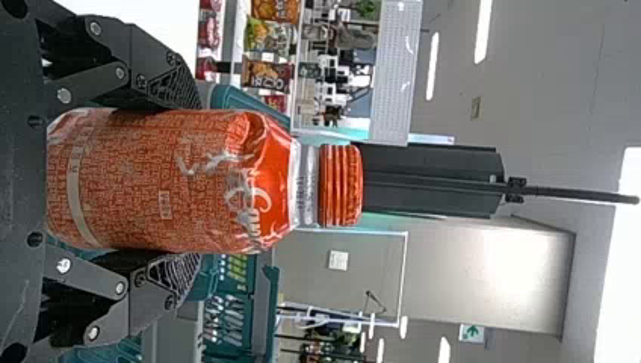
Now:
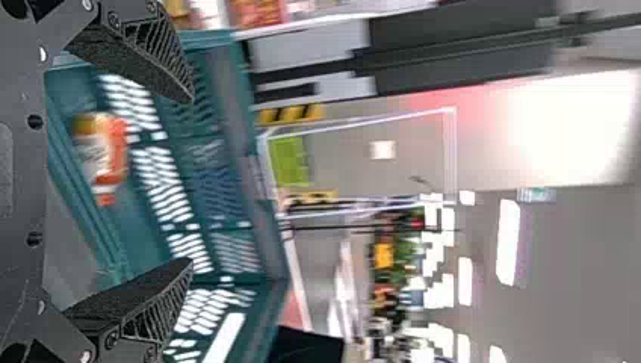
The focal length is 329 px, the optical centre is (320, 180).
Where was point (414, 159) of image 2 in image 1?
[366, 275]
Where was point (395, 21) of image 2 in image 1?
[375, 149]
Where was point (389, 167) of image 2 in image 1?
[340, 278]
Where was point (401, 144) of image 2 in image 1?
[356, 258]
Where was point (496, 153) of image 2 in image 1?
[440, 284]
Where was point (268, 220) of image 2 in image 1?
[269, 288]
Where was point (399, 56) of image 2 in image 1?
[376, 177]
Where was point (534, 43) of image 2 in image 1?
[482, 192]
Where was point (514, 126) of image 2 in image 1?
[457, 261]
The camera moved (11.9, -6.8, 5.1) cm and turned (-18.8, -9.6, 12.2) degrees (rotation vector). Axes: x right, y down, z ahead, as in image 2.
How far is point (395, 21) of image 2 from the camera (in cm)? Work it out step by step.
Same point in image 1: (375, 149)
Lens distortion: small
Without the rotation = (375, 149) rotated by (18.8, 9.6, -12.2) degrees = (421, 9)
Disparity in x = 421 − 395 = 26 px
Pixels from centre = 421 − 320 = 101 px
Depth = (focal length × move right − pixels from centre × move ahead) / disparity = (329 × 11.9 − 101 × 5.1) / 26 = (3915.1 − 515.1) / 26 = 3400 / 26 = 130.8 cm
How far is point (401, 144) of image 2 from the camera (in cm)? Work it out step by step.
Same point in image 1: (356, 258)
Lens distortion: small
Without the rotation = (356, 258) rotated by (18.8, 9.6, -12.2) degrees = (417, 134)
Disparity in x = 417 − 401 = 16 px
Pixels from centre = 417 − 320 = 97 px
Depth = (focal length × move right − pixels from centre × move ahead) / disparity = (329 × 11.9 − 97 × 5.1) / 16 = (3915.1 − 494.7) / 16 = 3420.4 / 16 = 213.8 cm
